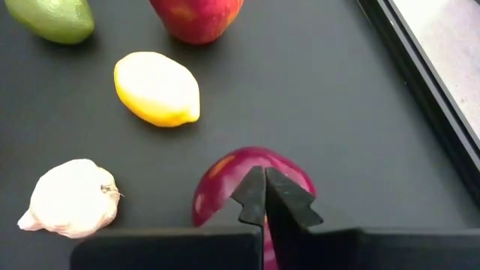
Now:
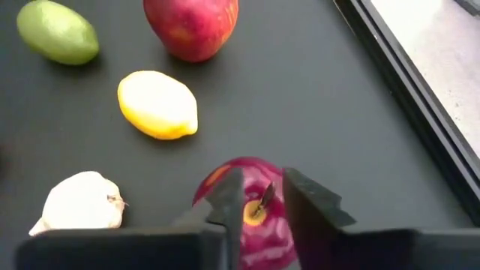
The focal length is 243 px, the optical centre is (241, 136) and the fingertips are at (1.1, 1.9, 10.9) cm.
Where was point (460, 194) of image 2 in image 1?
[474, 192]
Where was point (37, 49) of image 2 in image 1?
[26, 25]
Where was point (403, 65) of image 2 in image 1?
[420, 53]
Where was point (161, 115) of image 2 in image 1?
[161, 101]
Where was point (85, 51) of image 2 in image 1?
[78, 28]
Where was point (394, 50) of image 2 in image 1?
[410, 37]
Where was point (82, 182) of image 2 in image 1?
[74, 170]
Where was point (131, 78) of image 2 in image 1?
[129, 59]
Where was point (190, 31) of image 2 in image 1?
[193, 9]
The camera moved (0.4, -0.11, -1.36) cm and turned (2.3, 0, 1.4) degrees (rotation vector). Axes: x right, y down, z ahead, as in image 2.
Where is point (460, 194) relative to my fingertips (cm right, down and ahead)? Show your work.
Match in image 1: (474, 192)
Lens distortion: small
Corrected for the turn = (474, 192) rotated by (-2.3, 0, -1.4) degrees = (478, 197)
Shift in x = 478 - 460 = 18 px
Pixels from centre = 478 - 241 = 237 px
Depth = (focal length * move right - pixels from centre * move ahead) / shift = (243 * 0.4 - 237 * (-1.36)) / 18 = (97.2 - (-322.32)) / 18 = 419.52 / 18 = 23.3 cm
Right of the camera ≈ 21.2 cm
Down from the camera ≈ 5.7 cm
Offset = (right, down, depth) - fingertips = (21.2, 5.7, 23.3) - (1.1, 1.9, 10.9) = (20.1, 3.8, 12.4) cm
Is that point where the fingertips would close? no
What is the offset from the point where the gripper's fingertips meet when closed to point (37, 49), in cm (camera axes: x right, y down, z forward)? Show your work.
Match in image 1: (26, 25)
Lens distortion: small
Corrected for the turn = (26, 25) rotated by (-2.3, 0, -1.4) degrees = (27, 42)
Shift in x = 27 - 37 = -10 px
Pixels from centre = 27 - 241 = -214 px
Depth = (focal length * move right - pixels from centre * move ahead) / shift = (243 * 0.4 - (-214) * (-1.36)) / (-10) = (97.2 - 291.04) / (-10) = -193.84 / (-10) = 19.4 cm
Right of the camera ≈ -16.5 cm
Down from the camera ≈ -7.0 cm
Offset = (right, down, depth) - fingertips = (-16.5, -7.0, 19.4) - (1.1, 1.9, 10.9) = (-17.6, -8.9, 8.5) cm
Is that point where the fingertips would close? no
